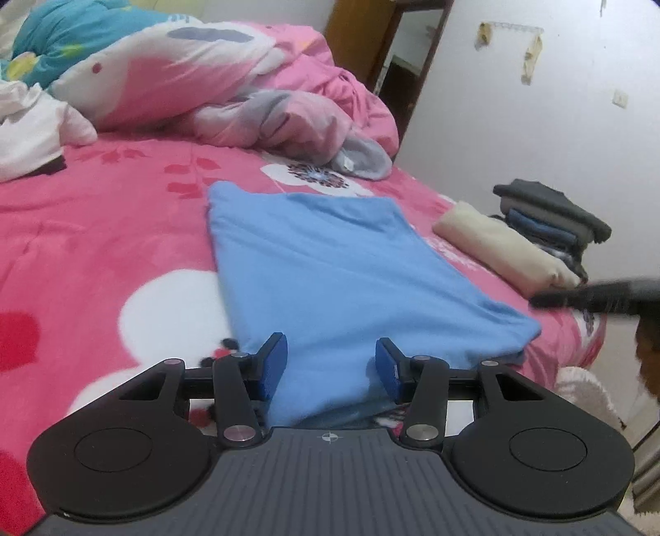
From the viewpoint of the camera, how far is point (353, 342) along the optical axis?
0.569ft

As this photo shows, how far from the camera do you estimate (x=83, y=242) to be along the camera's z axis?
18.0 cm

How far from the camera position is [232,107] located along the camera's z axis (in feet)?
1.866

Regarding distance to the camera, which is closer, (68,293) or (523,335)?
(68,293)

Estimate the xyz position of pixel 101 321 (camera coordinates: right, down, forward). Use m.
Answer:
(-0.125, 0.027, 0.132)

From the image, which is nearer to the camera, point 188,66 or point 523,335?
point 523,335

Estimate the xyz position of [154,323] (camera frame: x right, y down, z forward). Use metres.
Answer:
(-0.097, 0.028, 0.147)

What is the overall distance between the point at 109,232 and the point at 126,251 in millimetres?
37

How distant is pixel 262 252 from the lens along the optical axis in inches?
9.06

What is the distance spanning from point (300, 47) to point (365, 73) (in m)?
2.056

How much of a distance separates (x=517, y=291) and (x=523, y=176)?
135.6cm

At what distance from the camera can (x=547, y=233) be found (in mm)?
535

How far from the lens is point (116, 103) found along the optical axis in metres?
0.421

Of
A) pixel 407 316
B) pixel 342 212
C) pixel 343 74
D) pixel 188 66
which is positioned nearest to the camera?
pixel 407 316

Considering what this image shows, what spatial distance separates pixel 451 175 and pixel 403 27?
1.779 meters

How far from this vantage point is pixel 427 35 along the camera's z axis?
1962 mm

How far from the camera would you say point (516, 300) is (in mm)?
348

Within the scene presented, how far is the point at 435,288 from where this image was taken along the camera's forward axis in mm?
250

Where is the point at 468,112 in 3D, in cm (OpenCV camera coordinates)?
(86.4, -100.2, 162.5)

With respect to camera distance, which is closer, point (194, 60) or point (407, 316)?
point (407, 316)

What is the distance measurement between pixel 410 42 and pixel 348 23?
0.621 metres

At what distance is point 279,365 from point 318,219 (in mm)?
220

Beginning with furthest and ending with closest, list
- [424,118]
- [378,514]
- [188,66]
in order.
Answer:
1. [424,118]
2. [188,66]
3. [378,514]
